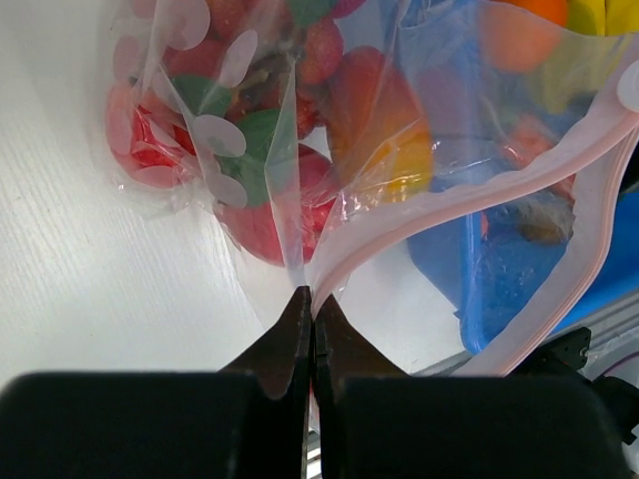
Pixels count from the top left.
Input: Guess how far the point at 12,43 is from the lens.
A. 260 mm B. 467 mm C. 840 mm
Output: A
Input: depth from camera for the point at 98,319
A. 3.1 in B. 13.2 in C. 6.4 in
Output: B
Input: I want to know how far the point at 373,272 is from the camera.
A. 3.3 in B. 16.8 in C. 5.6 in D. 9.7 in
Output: B
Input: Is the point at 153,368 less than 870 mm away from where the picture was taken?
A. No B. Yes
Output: B
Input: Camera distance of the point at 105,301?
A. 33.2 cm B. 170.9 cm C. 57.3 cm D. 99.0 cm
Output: A
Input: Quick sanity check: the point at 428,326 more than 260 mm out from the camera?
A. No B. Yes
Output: B
